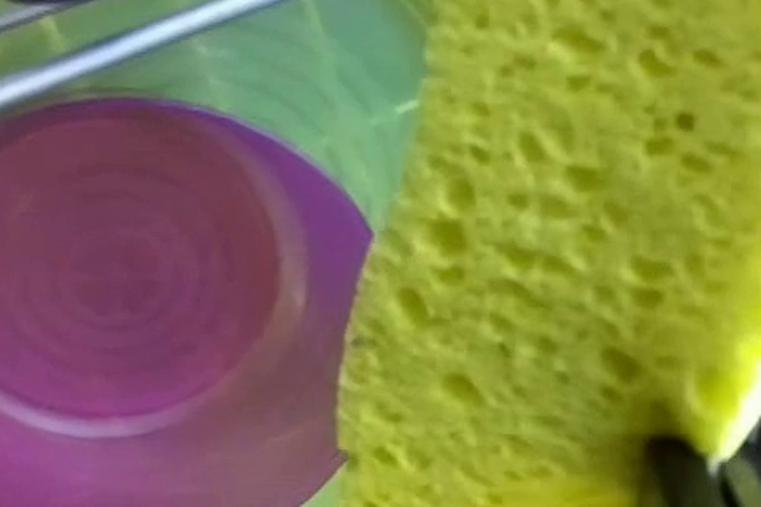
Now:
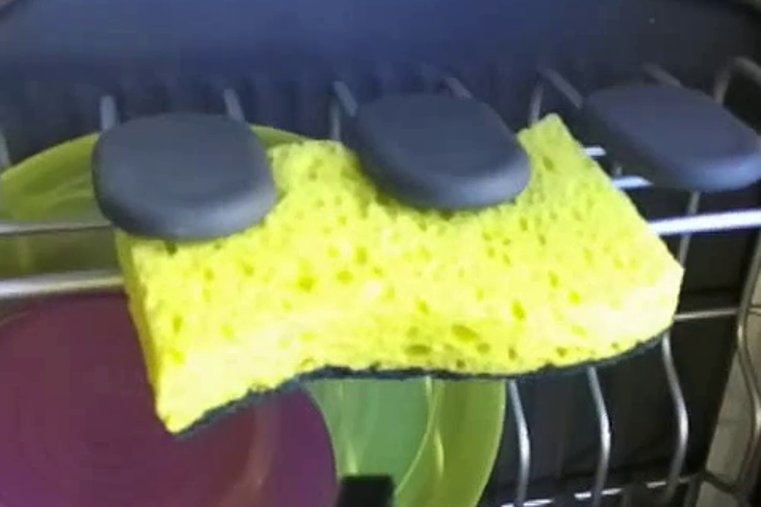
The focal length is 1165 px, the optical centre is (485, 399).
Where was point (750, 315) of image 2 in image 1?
out of view
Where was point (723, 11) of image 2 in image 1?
out of view
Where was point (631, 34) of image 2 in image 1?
out of view
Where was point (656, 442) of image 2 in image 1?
hidden
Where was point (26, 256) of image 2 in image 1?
out of view
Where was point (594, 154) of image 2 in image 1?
out of view
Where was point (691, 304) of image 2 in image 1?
out of view
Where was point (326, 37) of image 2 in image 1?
out of view
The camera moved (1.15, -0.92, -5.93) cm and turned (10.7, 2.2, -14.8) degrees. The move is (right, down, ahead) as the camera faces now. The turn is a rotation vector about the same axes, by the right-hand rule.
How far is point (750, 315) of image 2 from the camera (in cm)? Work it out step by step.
Match in image 1: out of view, so can't triangulate
Depth: about 43.9 cm
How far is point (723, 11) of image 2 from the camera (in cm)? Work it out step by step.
Match in image 1: out of view, so can't triangulate
Depth: about 37.9 cm
